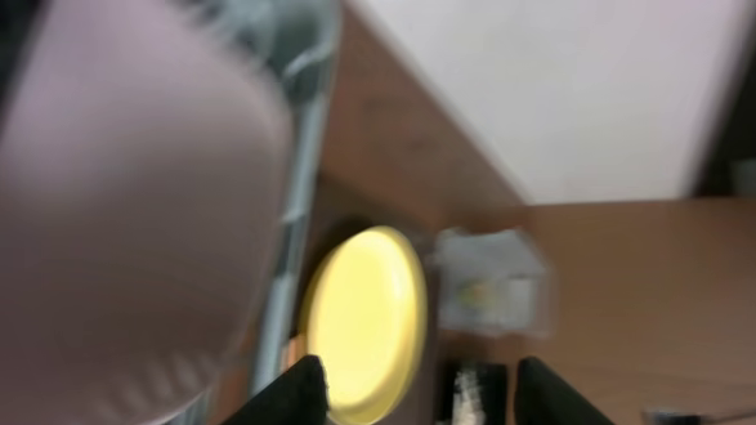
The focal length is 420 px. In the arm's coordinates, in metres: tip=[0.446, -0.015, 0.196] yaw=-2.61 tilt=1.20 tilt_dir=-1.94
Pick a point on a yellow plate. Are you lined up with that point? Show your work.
Yellow plate: pixel (365, 308)
Where the gripper would land if lowered straight down: (1, 336)
Offset right in the image: about 0.286 m
Offset up in the image: about 0.008 m
Image right, in the arm's axes = (cos(yaw), sin(yaw)) = (cos(-2.61), sin(-2.61)) = (-0.862, -0.507)
Image up, in the arm's axes = (-sin(yaw), cos(yaw)) = (0.507, -0.862)
Move = offset right * image right + offset up * image up = 0.286 * (-0.862, -0.507) + 0.008 * (0.507, -0.862) = (-0.242, -0.152) m
Goal = tip + move = (0.446, -0.015) + (-0.242, -0.152) = (0.204, -0.167) m
Distance to move = sqrt((-0.242)^2 + (-0.152)^2) = 0.286 m
Lined up (within 0.02 m)? 0.286 >= 0.02, so no
